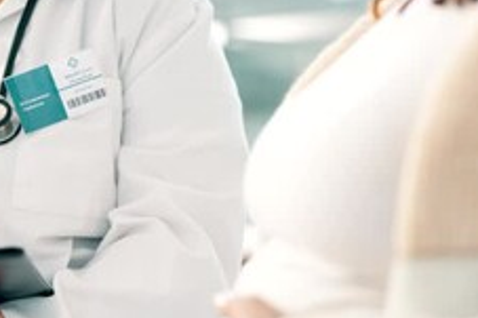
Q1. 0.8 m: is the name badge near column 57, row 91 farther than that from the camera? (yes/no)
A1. yes

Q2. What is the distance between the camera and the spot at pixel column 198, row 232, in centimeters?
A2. The spot at pixel column 198, row 232 sits about 168.1 cm away.

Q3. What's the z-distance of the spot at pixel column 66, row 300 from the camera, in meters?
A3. Depth: 1.636 m.

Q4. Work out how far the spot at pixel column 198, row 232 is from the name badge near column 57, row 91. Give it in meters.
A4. Around 0.182 m.

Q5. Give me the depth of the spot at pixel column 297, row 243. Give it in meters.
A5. The camera is 1.292 m from the spot at pixel column 297, row 243.

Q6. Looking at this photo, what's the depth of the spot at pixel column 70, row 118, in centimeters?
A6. That's 167.6 cm.

